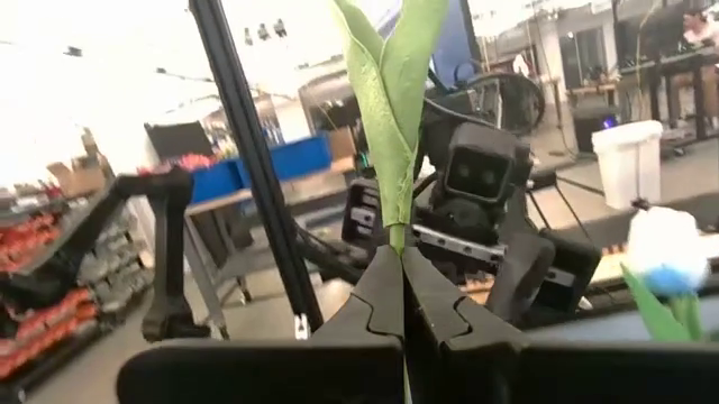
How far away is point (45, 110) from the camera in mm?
3115

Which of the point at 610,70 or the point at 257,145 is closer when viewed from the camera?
the point at 257,145

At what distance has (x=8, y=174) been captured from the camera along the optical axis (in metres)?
2.928

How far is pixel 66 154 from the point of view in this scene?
3.207m

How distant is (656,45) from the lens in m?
3.382

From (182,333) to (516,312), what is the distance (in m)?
0.597

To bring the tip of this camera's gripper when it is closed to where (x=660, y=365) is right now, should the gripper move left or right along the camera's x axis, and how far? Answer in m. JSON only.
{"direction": "right", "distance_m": 0.017}

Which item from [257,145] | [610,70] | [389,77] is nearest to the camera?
[389,77]

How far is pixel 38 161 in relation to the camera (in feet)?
10.087

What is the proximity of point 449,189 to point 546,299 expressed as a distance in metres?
0.103

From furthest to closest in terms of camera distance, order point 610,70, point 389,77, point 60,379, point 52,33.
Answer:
point 610,70, point 52,33, point 60,379, point 389,77

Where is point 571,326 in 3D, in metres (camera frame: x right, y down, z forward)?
(0.322, 0.190, 0.560)

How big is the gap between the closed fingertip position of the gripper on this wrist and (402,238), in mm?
9

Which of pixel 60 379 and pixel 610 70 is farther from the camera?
pixel 610 70

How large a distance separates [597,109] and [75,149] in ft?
17.080

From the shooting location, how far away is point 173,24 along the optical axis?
3.604 meters

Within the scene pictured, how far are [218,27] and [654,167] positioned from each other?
3155mm

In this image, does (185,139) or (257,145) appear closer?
(257,145)

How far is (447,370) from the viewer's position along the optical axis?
59 mm

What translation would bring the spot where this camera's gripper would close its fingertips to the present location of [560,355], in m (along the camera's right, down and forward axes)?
(0.008, -0.004, -0.075)

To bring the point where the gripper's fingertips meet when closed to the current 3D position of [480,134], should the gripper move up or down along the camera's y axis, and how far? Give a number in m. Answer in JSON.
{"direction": "up", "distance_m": 0.068}

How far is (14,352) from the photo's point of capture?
2651mm

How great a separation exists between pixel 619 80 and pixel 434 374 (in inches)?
182.53

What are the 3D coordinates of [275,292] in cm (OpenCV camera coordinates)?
(-70.8, 70.8, 289.6)

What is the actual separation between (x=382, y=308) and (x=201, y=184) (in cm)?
220.2

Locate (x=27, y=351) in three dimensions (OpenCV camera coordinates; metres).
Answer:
(-2.567, 1.128, 2.740)

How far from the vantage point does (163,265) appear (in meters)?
0.605
